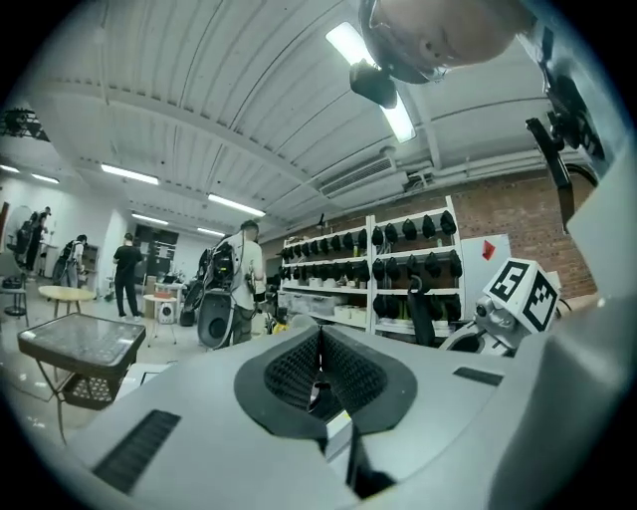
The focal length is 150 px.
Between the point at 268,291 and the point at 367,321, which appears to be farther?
the point at 268,291

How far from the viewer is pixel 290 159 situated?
2200 millimetres

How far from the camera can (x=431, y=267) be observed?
1.348m

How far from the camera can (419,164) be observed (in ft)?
5.834

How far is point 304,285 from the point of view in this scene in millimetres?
2790

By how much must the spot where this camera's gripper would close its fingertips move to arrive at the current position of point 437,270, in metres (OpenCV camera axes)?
(1.221, 0.130, 1.200)

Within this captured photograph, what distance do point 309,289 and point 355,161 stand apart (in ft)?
7.519

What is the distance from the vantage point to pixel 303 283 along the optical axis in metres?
2.799

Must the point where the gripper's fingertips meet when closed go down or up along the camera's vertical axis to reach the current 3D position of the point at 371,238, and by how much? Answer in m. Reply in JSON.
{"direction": "up", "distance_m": 0.239}

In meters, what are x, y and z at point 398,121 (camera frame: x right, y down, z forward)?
(0.766, -1.247, 1.056)

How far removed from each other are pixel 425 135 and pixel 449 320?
226.9 centimetres

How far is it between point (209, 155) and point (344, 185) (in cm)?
234.7

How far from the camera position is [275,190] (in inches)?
120.98

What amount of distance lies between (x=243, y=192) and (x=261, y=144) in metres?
1.506

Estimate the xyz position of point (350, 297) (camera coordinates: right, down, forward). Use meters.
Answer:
(0.587, 0.790, 2.576)

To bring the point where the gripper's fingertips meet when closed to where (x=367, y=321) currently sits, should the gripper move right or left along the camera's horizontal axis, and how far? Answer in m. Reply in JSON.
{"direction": "right", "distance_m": 0.622}

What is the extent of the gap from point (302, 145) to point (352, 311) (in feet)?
8.141

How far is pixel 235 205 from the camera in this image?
286.7cm

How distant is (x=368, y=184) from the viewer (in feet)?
7.271

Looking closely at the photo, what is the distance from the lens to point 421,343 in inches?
36.85

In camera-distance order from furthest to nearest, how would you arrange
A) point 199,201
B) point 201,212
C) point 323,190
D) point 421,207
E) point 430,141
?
point 201,212, point 199,201, point 323,190, point 421,207, point 430,141

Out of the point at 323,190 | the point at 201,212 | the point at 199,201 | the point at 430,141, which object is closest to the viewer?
the point at 430,141

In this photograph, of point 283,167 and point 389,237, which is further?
point 283,167

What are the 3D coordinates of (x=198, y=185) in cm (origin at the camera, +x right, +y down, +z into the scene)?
(-264.0, -148.7, 268.4)

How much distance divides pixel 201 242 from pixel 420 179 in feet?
19.856

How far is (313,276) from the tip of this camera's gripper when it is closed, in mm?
2591
